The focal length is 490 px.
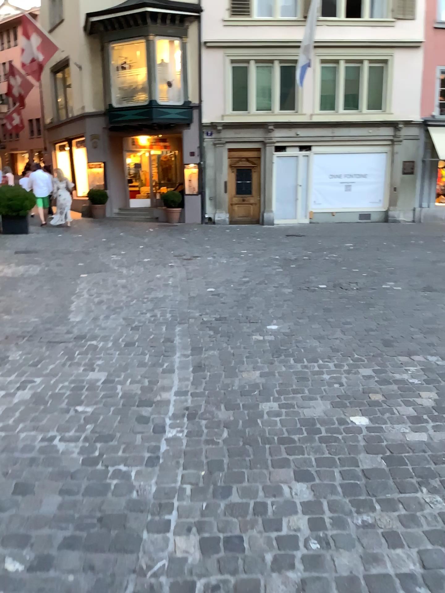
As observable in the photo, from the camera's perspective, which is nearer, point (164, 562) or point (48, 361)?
point (164, 562)

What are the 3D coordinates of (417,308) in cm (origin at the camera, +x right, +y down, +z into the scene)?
(190, 18, 479)

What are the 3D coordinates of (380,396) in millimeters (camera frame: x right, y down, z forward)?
(943, 632, 2941)

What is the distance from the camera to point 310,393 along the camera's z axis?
3.02m

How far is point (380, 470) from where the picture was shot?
7.24 feet

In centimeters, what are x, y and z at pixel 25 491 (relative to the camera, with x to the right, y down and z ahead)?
(-84, 86, 212)

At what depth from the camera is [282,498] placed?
2.04m

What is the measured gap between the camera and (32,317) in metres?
4.63

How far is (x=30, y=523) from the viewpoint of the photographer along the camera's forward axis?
1.92 m

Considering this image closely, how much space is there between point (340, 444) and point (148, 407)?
1116 mm

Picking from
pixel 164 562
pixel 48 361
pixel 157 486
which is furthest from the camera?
pixel 48 361

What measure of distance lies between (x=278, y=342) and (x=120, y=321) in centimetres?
150

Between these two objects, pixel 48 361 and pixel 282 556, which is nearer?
pixel 282 556

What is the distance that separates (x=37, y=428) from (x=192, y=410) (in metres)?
0.85

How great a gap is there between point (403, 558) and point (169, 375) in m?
1.97

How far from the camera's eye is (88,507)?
2016 millimetres

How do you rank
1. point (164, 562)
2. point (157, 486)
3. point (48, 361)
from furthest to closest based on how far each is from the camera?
point (48, 361), point (157, 486), point (164, 562)

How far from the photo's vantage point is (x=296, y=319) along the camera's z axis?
455cm

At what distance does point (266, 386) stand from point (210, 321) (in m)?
1.48

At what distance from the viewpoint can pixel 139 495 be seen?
2.09 meters

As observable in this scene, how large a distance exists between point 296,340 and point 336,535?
89.3 inches

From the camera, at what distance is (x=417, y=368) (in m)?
3.37
